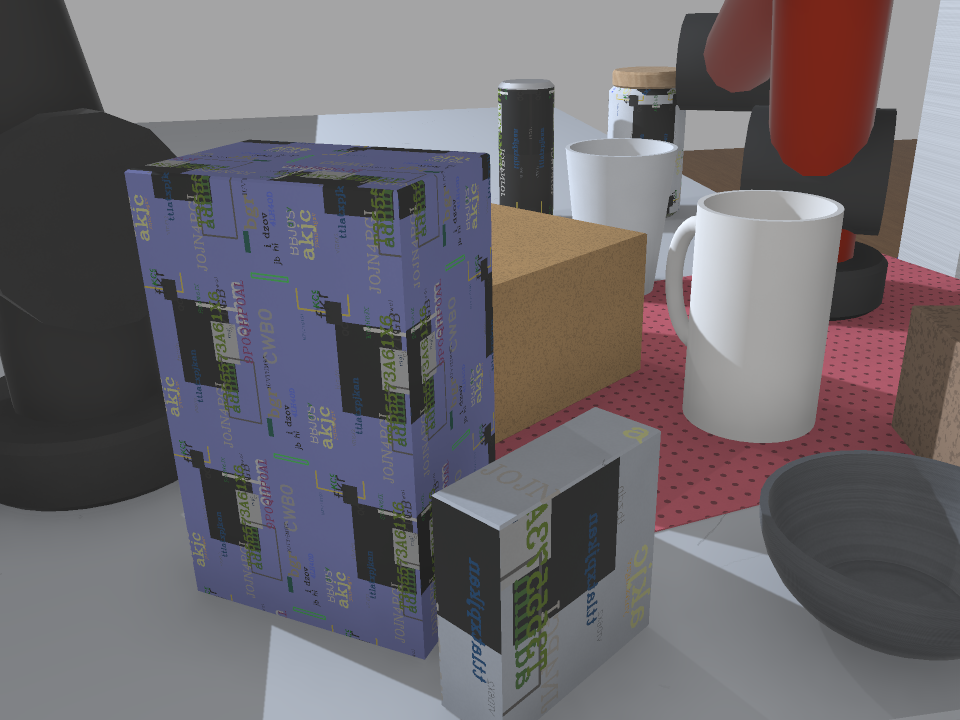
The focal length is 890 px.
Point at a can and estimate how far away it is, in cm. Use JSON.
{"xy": [526, 144], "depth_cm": 83.5}
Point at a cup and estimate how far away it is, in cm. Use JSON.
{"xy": [623, 187], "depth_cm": 62.2}
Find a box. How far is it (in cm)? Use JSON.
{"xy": [544, 565], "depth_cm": 26.5}
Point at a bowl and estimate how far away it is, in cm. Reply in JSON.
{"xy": [873, 544], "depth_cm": 35.7}
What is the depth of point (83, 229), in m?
0.376
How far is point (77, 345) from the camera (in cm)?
40.5
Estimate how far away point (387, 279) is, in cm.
26.1
